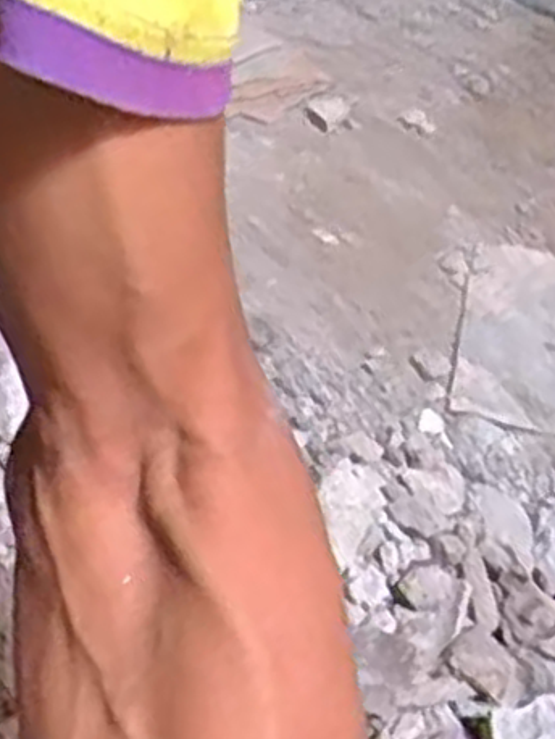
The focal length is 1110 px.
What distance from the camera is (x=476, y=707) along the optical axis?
0.48 m

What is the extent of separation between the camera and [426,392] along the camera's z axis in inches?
24.73

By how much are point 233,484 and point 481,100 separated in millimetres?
657

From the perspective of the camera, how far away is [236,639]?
0.24 m

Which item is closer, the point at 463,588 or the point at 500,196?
the point at 463,588

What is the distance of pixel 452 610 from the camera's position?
52.5 centimetres

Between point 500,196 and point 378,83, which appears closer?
point 500,196

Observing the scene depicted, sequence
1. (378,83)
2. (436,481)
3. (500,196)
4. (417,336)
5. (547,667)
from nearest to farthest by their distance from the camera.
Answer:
(547,667)
(436,481)
(417,336)
(500,196)
(378,83)

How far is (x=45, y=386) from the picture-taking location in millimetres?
261

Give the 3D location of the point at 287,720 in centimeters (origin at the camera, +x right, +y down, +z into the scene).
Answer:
(0.2, 7.7, 23.8)

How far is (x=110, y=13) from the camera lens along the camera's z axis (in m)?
0.20

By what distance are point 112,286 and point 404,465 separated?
0.37 metres

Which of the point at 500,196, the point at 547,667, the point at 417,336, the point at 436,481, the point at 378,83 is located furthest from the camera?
the point at 378,83

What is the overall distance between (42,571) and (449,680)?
0.28 metres

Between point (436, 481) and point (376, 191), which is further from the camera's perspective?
point (376, 191)

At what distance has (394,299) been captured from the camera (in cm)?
68.6

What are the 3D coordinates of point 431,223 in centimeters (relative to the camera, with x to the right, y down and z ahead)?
(10.4, -9.7, 74.4)

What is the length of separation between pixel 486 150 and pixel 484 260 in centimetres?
13.0

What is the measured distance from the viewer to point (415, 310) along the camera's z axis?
0.68 meters

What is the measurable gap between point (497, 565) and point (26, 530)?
0.32 metres

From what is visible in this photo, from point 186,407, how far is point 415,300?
0.45 metres

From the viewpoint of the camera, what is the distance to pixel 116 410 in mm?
259

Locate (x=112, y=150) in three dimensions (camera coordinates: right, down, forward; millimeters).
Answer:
(-32, -42, 223)
